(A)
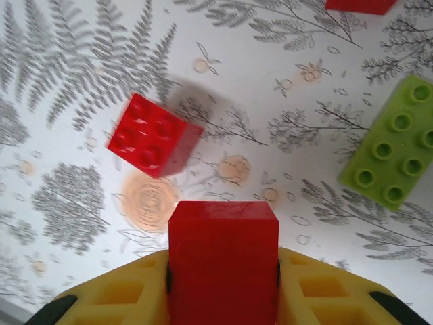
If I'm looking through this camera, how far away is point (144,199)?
Approximately 17 cm
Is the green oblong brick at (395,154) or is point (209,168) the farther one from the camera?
Point (209,168)
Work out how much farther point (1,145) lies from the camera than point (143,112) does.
Approximately 6 cm
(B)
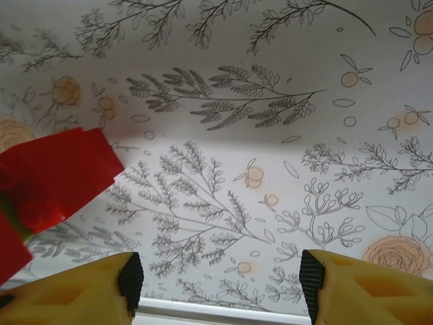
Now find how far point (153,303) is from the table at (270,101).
Approximately 17 cm
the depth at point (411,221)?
Approximately 16 cm
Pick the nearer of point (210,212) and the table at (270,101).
The table at (270,101)
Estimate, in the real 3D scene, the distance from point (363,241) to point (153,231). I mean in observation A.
Approximately 13 cm
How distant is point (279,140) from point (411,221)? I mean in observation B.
Approximately 10 cm
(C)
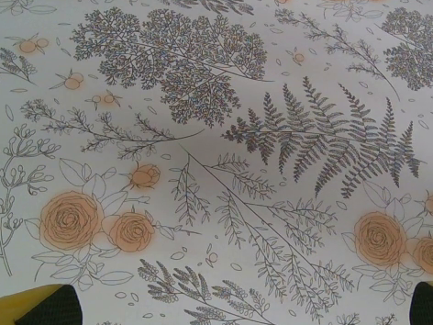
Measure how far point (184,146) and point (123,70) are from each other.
Approximately 8 cm
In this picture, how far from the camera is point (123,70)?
Approximately 28 cm
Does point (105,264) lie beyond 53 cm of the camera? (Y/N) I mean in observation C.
N
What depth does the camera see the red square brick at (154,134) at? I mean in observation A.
Approximately 13 cm
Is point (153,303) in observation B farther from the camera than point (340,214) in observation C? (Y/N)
N
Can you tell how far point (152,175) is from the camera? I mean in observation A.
Approximately 13 cm
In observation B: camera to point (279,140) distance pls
Approximately 15 cm
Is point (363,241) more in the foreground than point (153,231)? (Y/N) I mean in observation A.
Y
